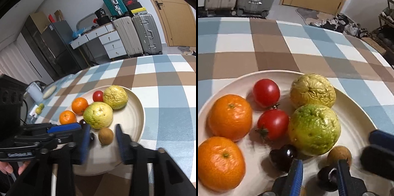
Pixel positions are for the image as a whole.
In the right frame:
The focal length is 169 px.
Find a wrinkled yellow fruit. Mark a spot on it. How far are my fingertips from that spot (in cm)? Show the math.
Where the fingertips would meet: at (319, 164), depth: about 13.1 cm
Wrinkled yellow fruit: at (313, 90), depth: about 16.9 cm
Ahead = object depth - fingertip depth = 16.9 - 13.1 = 3.8 cm
Right of the fingertips: about -0.7 cm
Down from the fingertips: about -6.4 cm
Total distance = sqrt(ahead^2 + right^2 + down^2) = sqrt(3.8^2 + (-0.7)^2 + (-6.4)^2) = 7.5 cm
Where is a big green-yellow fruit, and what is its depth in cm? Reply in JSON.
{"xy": [314, 129], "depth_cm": 13.6}
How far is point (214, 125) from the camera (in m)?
0.118
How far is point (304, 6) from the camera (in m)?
1.919
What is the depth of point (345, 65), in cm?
32.6
